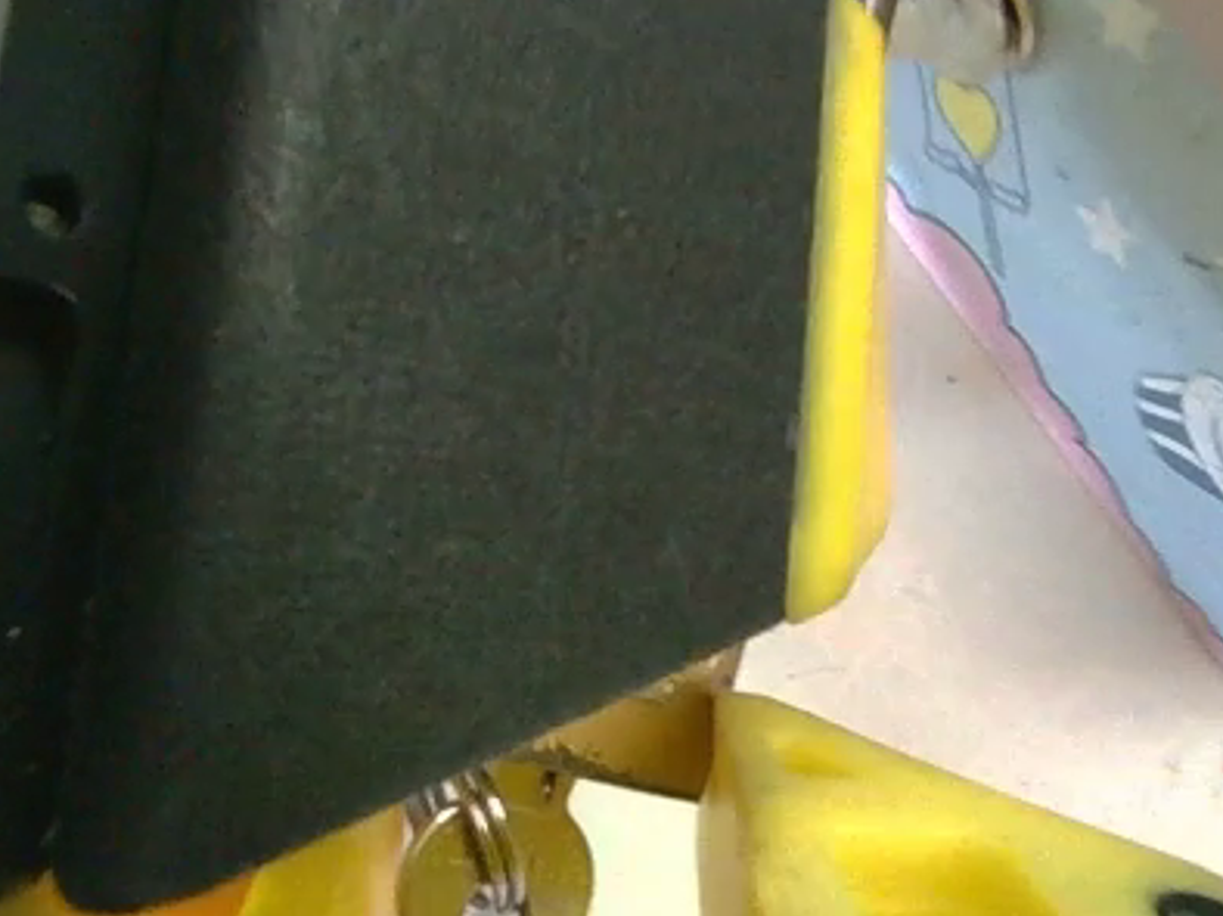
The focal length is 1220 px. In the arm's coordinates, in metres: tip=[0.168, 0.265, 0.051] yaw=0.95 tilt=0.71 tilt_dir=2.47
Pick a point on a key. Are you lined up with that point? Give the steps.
Key: pixel (485, 902)
Where the gripper would land, going straight down: (548, 762)
Error right in the image ≈ -0.005 m
Error up in the image ≈ -0.008 m
Image right, in the arm's axes = (cos(yaw), sin(yaw)) = (cos(0.95), sin(0.95)) = (0.582, 0.813)
Image up, in the arm's axes = (-sin(yaw), cos(yaw)) = (-0.813, 0.582)
Move = error right · image right + error up · image up = -0.005 · (0.582, 0.813) + (-0.008) · (-0.813, 0.582) = (0.004, -0.009) m
New position = tip + move = (0.168, 0.265) + (0.004, -0.009) = (0.172, 0.256) m
Distance to move = √(0.004² + (-0.009)²) = 0.010 m
Lined up (within 0.02 m)? 0.010 < 0.02, so yes
